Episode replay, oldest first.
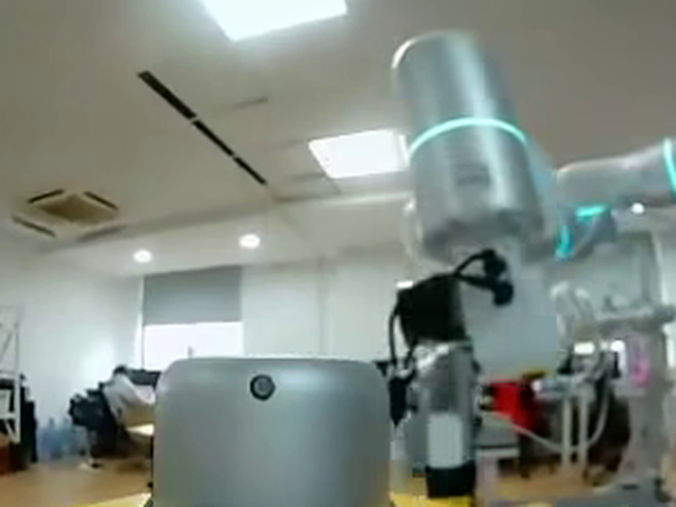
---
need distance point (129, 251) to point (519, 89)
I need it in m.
4.31 meters
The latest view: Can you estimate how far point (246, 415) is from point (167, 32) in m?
2.52 meters
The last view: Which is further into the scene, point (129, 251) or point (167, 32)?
point (129, 251)
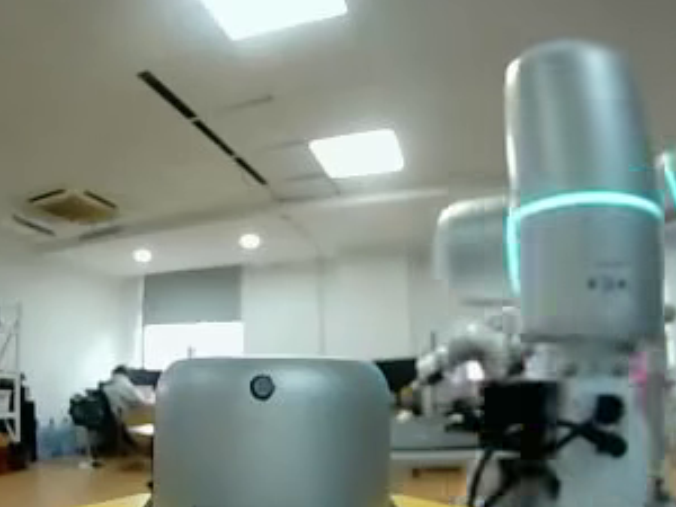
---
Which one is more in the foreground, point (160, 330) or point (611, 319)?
point (611, 319)
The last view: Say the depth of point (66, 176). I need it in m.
3.43 meters
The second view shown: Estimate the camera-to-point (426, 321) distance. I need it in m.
4.98 meters
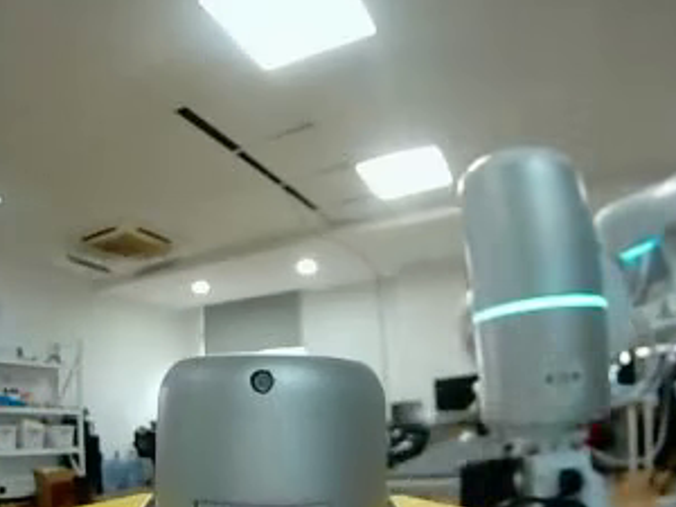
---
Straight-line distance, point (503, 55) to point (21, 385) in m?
5.03 meters
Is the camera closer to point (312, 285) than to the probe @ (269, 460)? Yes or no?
no
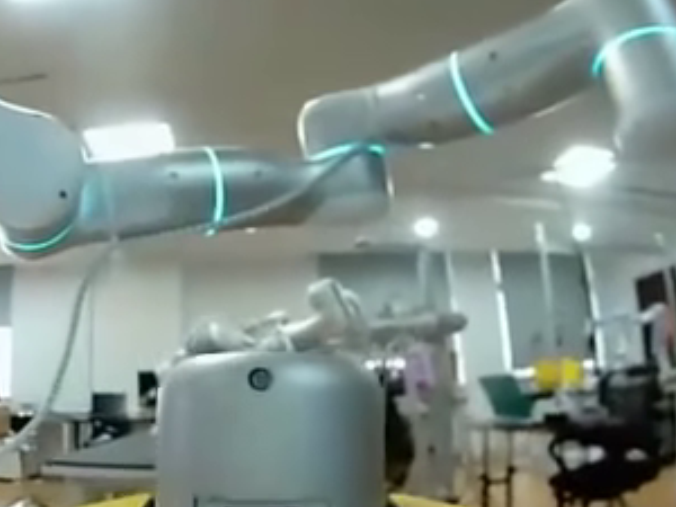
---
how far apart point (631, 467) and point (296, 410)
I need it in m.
2.30 meters
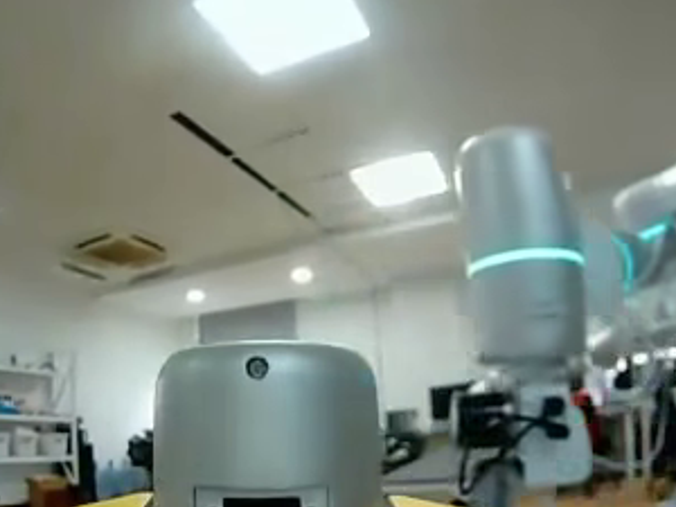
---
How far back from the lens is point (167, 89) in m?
2.34 meters
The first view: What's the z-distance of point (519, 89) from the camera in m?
2.77 meters
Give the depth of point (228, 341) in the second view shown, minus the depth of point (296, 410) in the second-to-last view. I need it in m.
5.19 meters
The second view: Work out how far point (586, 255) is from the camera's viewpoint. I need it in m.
0.23 meters
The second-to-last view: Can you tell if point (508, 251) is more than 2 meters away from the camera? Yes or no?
yes
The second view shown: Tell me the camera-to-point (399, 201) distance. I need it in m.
4.37 meters
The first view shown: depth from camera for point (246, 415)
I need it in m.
0.08 meters
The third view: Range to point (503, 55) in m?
2.35 meters
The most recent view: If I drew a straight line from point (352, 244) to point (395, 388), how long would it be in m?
1.60 meters
